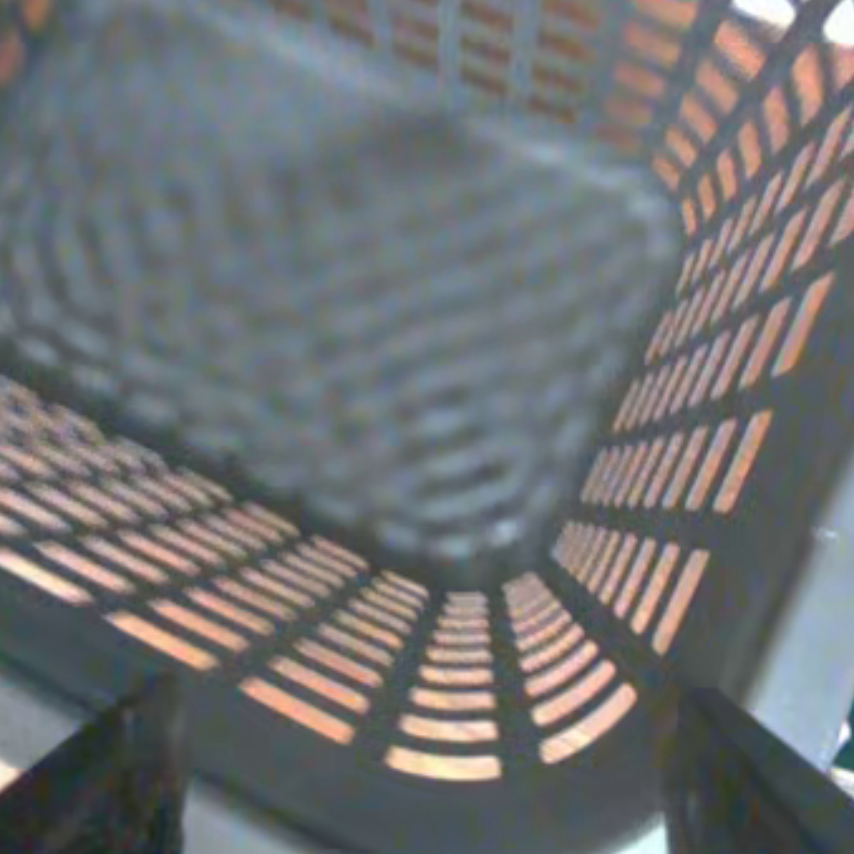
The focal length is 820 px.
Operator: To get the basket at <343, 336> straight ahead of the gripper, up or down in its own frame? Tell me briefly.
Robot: Go down.
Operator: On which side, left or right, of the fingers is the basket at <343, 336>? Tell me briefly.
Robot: Pretty sure it's left.
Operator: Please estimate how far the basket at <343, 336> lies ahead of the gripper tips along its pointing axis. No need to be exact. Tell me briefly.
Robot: Roughly 0.32 meters ahead of the tips.
